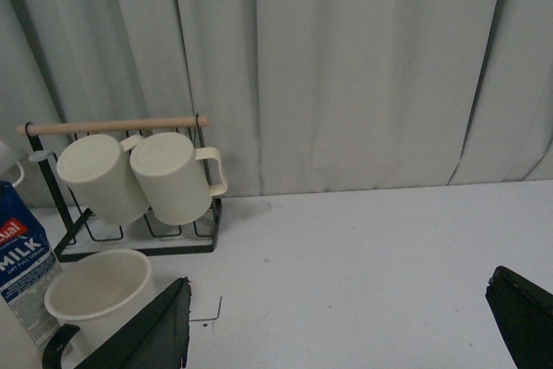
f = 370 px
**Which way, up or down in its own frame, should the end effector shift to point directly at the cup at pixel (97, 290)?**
In the tool frame, the vertical direction toward the cup at pixel (97, 290) is down.

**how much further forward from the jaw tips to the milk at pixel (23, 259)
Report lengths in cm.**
The milk at pixel (23, 259): 16.7 cm.

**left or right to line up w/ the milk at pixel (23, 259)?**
Going by the photo, left.

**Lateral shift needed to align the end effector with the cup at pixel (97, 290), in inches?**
Around 8.6 in to the left.

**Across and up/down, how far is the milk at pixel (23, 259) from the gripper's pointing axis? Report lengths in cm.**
Move 24.2 cm to the left and 13.2 cm down.

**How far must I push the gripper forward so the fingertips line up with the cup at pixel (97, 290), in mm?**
210 mm more.

